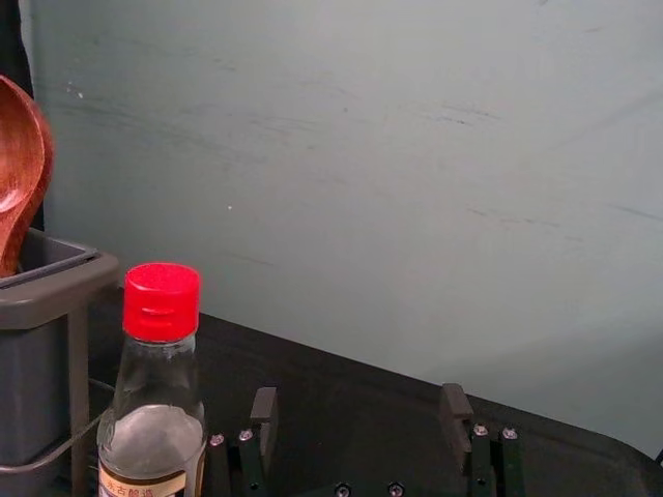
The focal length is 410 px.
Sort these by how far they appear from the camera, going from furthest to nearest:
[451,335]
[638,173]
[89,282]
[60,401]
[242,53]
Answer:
[451,335]
[242,53]
[638,173]
[60,401]
[89,282]

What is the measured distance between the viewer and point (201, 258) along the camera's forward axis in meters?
0.799

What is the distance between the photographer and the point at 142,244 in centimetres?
82.1

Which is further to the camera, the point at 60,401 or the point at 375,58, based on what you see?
the point at 375,58

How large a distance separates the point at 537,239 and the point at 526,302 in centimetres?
11.0

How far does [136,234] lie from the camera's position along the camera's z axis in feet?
2.679

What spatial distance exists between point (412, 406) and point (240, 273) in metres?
0.488

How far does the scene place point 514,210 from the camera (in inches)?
25.30

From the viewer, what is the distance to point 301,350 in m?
0.438

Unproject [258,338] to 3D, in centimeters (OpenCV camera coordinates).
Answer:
(-7.9, 9.7, 44.7)

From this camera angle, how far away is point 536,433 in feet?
1.249

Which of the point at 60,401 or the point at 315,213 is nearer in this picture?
the point at 60,401

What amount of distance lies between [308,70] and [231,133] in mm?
171

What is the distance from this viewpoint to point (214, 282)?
80.8cm

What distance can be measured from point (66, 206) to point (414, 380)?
787mm

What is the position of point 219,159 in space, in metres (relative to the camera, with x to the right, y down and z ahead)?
(-0.200, -0.161, 0.731)

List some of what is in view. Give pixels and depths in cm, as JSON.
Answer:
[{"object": "bottle", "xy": [154, 393], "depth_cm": 17.3}]

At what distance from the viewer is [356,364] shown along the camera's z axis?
16.93 inches
